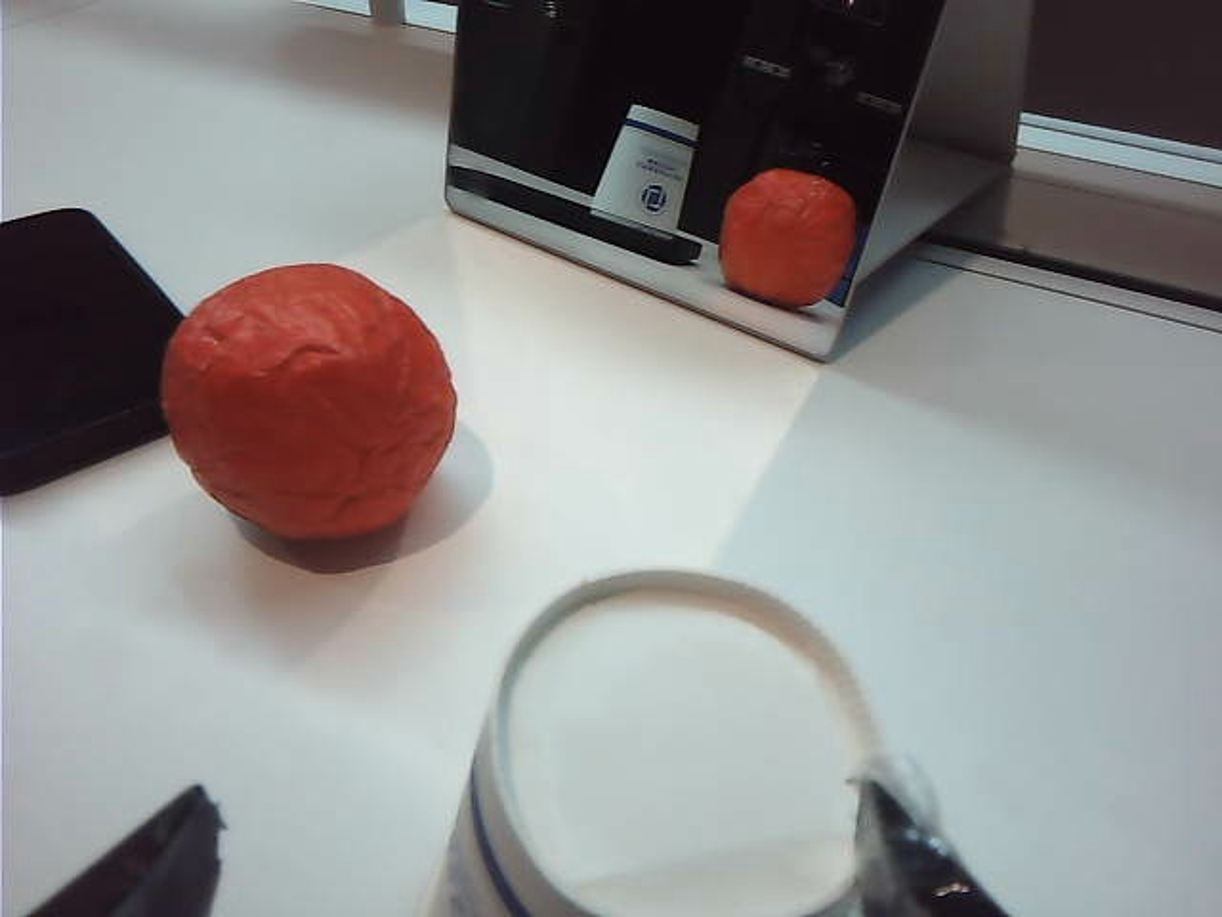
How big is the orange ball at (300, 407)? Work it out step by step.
Physical size ≈ 7.0 cm
Edge pixels: (237, 515), (375, 284)
Size in pixels = √((375 − 237)² + (515 − 284)²) = 269 px
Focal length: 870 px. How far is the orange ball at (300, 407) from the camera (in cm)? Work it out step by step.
Depth = focal length × physical size ÷ size in pixels = 870 × 7.0 ÷ 269 = 22.6 cm
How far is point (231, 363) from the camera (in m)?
0.207
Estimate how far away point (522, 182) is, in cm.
37.5
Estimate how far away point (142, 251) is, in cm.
36.6
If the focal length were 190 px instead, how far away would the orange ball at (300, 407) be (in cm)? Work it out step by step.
Depth = focal length × physical size ÷ size in pixels = 190 × 7.0 ÷ 269 = 4.9 cm
